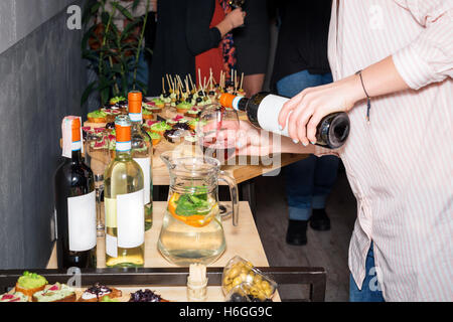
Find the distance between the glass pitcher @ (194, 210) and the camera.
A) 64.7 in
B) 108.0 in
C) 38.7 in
A
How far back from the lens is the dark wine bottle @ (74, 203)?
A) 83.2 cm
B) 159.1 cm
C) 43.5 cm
B
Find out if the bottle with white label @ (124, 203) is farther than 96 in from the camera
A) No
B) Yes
A
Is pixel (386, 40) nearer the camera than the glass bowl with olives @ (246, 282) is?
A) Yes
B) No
B
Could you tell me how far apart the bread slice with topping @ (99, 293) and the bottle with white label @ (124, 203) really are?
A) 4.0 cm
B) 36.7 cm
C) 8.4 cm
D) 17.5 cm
D
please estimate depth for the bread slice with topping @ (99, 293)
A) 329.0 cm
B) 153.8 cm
B
